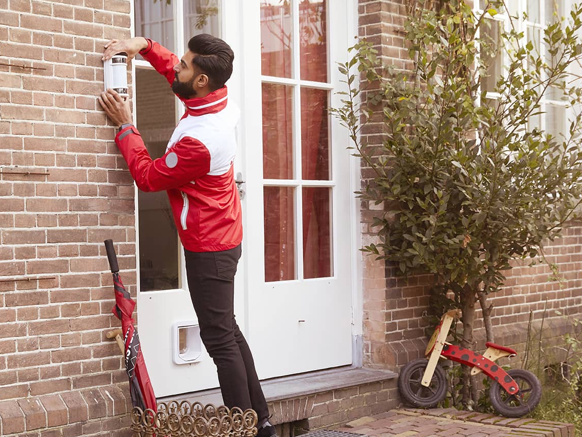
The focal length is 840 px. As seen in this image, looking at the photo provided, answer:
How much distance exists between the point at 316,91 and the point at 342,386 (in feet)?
6.31

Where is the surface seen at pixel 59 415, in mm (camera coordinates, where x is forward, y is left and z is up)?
(3802, 1055, -894)

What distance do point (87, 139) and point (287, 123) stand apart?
1690mm

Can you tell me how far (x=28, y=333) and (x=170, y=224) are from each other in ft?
3.80

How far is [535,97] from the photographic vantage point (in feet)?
18.6

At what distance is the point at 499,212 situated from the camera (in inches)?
200

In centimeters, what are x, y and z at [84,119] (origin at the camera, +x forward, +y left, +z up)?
(401, 99, 47)

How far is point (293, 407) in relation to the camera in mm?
4840

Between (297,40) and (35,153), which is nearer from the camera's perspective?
(35,153)

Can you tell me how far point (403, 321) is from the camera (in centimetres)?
566

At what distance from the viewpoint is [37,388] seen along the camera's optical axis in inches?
151

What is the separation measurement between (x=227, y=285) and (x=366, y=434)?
142 centimetres

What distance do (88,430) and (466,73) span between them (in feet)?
11.1

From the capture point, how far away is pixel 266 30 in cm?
523

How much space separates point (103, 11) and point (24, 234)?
1164 millimetres

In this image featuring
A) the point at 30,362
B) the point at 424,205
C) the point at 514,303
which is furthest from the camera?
the point at 514,303

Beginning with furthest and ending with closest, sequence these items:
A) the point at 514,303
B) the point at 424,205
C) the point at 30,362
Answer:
the point at 514,303 > the point at 424,205 > the point at 30,362

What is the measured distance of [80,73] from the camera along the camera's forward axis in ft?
13.1

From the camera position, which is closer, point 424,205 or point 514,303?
point 424,205

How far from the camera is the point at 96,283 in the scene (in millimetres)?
4051

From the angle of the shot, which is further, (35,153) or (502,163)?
(502,163)

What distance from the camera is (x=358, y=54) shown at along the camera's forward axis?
531 cm

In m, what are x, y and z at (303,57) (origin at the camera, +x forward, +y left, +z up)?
(5.46, -0.08, 1.05)
